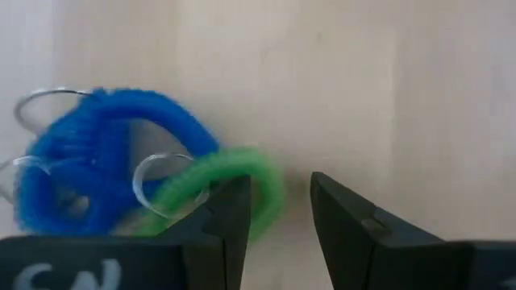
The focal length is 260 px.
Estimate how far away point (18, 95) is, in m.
0.105
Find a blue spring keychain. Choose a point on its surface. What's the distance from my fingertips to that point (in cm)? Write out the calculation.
Where the fingertips would meet: at (283, 190), depth ≈ 10.9 cm
Blue spring keychain: at (81, 146), depth ≈ 9.7 cm
Forward = object depth - fingertip depth = 9.7 - 10.9 = -1.2 cm
Right of the fingertips ≈ -7.6 cm
Down from the fingertips ≈ -1.8 cm
Distance = √(forward² + right² + down²) = √((-1.2)² + (-7.6)² + (-1.8)²) = 7.9 cm
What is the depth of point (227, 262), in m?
0.062
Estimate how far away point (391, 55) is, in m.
0.117
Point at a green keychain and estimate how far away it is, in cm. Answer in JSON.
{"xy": [230, 163], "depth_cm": 10.0}
